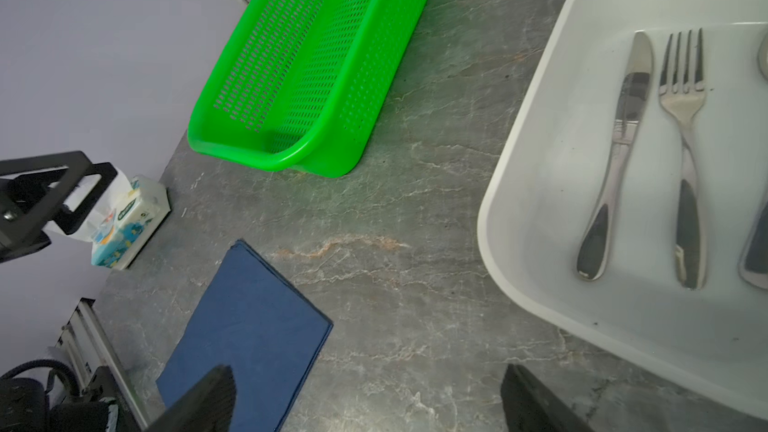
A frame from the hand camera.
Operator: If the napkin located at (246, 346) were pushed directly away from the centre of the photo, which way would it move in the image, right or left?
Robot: Left
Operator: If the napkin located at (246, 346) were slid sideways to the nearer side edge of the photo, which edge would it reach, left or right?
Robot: Left
